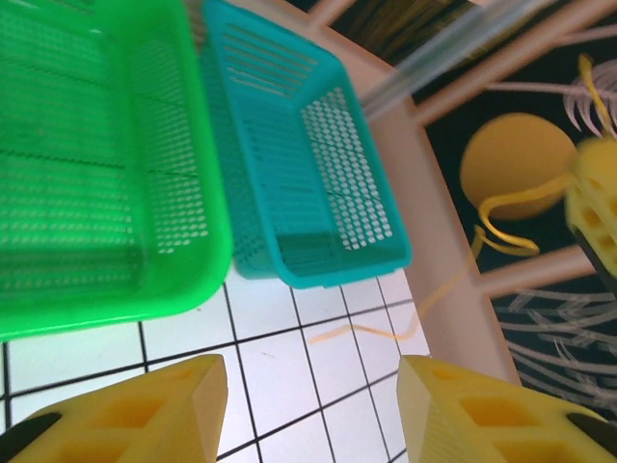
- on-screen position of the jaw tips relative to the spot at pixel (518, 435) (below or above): above
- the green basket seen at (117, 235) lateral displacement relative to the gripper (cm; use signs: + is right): -18.5
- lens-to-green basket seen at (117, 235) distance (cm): 36.4
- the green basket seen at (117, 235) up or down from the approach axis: down
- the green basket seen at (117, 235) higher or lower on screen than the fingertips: higher
